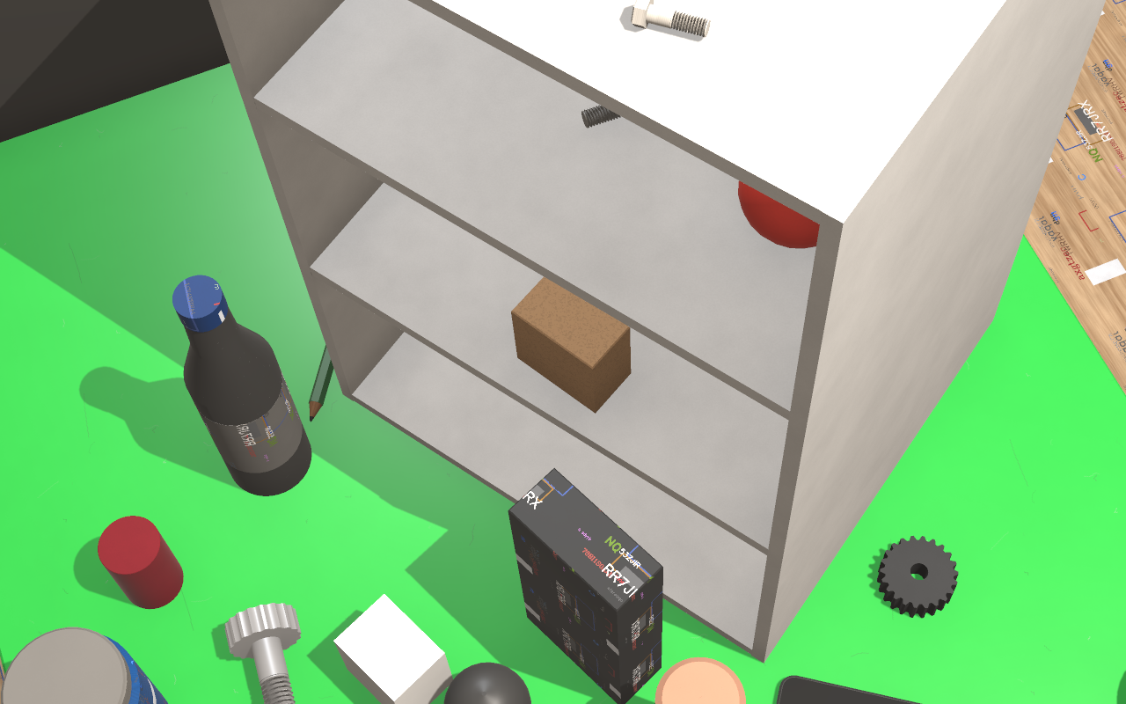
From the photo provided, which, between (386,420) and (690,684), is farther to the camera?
(386,420)

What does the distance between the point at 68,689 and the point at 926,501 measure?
1.909ft

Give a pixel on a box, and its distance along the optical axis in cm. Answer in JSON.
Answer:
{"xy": [572, 343], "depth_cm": 101.4}

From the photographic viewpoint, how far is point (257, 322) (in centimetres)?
131.6

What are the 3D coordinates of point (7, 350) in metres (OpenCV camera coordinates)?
(-0.413, -0.001, 1.314)

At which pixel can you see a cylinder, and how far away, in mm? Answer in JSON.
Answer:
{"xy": [141, 561], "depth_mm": 1158}

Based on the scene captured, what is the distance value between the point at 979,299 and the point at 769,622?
25.7cm

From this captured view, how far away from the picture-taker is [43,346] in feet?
4.312

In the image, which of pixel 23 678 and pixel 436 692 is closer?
pixel 23 678

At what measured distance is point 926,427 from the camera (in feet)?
4.108

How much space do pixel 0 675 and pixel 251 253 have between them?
95.9cm

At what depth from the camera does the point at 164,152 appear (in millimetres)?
1392

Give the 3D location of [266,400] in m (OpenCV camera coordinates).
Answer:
(-0.192, 0.032, 1.141)

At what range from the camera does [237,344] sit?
3.607 ft

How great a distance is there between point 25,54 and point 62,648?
0.489m

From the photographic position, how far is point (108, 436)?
50.27 inches

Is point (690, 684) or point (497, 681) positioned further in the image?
point (497, 681)

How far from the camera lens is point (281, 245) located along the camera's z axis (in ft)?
4.420

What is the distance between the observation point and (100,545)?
1.165 m
